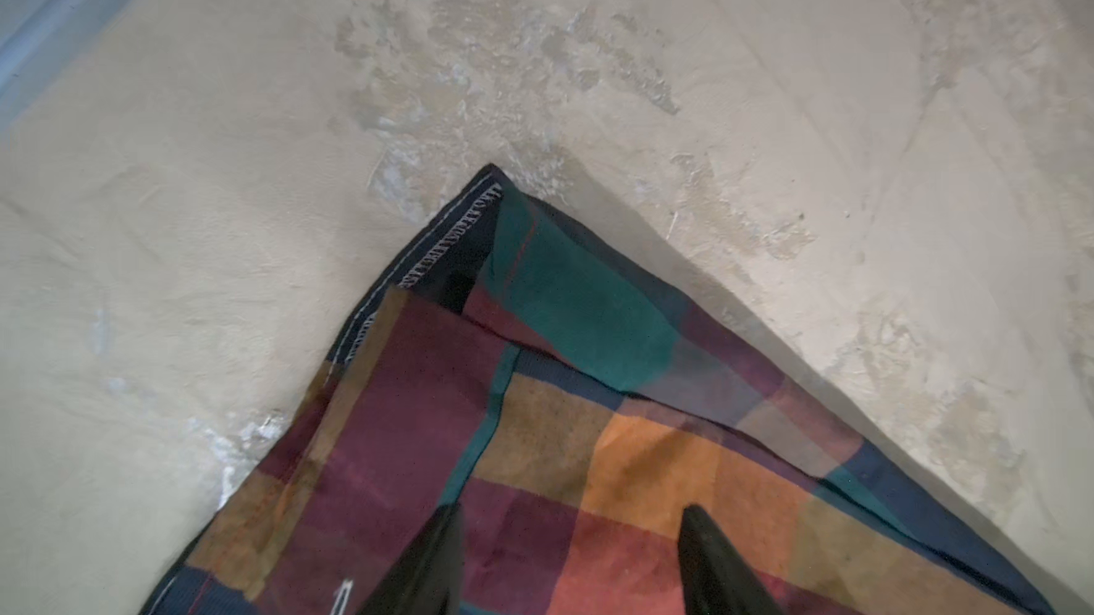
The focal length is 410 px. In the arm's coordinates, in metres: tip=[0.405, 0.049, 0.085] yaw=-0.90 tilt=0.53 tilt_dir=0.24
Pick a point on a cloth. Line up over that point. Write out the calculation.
Cloth: pixel (529, 383)
Where the gripper would land: (528, 443)
Offset right in the image ≈ 0.001 m
Offset up in the image ≈ 0.020 m
Image right, in the arm's axes = (cos(yaw), sin(yaw)) = (cos(-0.90), sin(-0.90)) = (0.622, -0.783)
Image up, in the arm's axes = (-sin(yaw), cos(yaw)) = (0.783, 0.622)
Move = offset right · image right + offset up · image up = 0.001 · (0.622, -0.783) + 0.020 · (0.783, 0.622) = (0.016, 0.012) m
Goal = tip + move = (0.405, 0.049) + (0.016, 0.012) = (0.421, 0.061) m
Distance to move = √(0.016² + 0.012²) = 0.02000 m
Lined up before moving (within 0.02 m)? 0.02000 ≥ 0.02, so no
